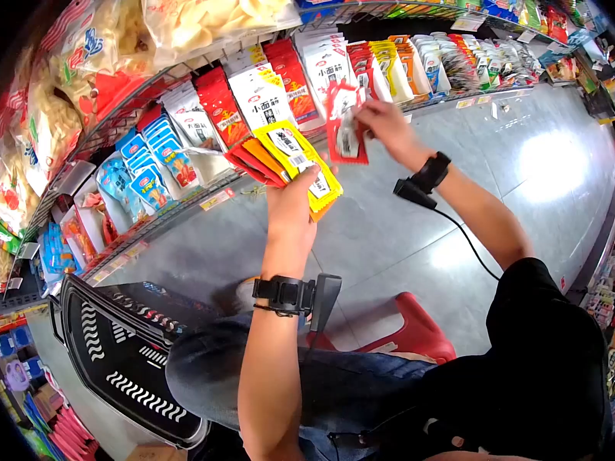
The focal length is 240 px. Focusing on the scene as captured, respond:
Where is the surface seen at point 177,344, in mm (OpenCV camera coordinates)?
(-190, 163, 273)

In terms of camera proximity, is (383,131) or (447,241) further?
(447,241)

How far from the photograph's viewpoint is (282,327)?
0.763 feet

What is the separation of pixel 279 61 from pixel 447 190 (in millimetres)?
458

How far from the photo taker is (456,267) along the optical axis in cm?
72.4

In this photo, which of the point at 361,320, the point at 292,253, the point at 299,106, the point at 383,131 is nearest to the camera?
the point at 292,253

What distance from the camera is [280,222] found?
259 mm

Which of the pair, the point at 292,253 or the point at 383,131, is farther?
the point at 383,131

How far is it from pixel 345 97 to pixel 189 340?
0.45 metres

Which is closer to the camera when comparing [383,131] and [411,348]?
[383,131]

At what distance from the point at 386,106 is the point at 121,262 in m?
0.81

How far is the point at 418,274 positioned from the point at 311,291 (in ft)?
1.95

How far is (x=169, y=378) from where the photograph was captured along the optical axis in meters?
0.23

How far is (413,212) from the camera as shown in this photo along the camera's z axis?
72.6 centimetres

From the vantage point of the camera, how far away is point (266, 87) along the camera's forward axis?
415 mm

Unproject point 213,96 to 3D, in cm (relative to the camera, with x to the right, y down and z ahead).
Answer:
(-21.0, -29.4, 42.7)

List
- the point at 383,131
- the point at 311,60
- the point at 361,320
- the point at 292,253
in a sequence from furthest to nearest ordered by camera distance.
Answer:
the point at 361,320 > the point at 311,60 > the point at 383,131 > the point at 292,253

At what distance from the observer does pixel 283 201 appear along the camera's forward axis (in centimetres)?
26.5

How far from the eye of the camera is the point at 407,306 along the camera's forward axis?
605 millimetres

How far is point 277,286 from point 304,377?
0.16 m

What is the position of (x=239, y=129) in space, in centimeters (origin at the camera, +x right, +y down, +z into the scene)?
(-16.6, -24.2, 51.2)

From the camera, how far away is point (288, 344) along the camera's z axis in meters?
0.23

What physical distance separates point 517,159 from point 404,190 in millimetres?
958
